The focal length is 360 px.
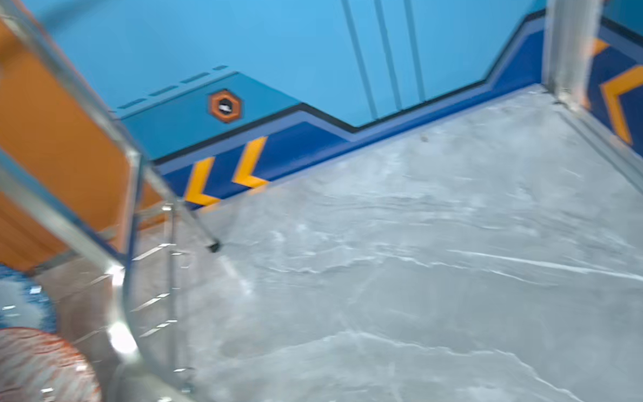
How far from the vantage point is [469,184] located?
41.3 centimetres

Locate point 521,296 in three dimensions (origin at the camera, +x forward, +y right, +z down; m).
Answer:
(0.304, 0.179, 0.080)

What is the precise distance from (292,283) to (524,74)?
1.401ft

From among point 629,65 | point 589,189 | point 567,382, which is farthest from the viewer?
point 629,65

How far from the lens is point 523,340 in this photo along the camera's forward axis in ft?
0.913

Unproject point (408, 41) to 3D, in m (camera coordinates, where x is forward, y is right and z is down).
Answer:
(0.476, 0.114, -0.190)

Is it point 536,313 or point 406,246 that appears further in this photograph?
point 406,246

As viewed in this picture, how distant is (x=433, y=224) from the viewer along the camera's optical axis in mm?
392

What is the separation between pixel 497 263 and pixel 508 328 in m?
0.063

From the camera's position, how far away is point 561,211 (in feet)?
1.129

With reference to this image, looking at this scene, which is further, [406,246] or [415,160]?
[415,160]

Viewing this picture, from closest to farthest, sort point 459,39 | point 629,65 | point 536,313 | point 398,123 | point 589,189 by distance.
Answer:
point 536,313 → point 589,189 → point 629,65 → point 459,39 → point 398,123

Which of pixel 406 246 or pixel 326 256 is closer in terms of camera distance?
pixel 406 246

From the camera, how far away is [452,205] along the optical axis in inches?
15.78

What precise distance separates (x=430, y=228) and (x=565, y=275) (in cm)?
13.6

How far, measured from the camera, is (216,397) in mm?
347

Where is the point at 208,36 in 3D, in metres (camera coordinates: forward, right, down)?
(0.460, -0.130, -0.179)

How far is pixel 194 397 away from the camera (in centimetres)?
27.2

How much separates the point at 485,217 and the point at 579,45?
10.68 inches

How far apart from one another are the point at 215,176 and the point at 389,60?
299mm

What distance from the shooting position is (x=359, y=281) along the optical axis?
1.237 ft

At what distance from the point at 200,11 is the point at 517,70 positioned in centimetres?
42.1

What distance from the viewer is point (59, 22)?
0.444m
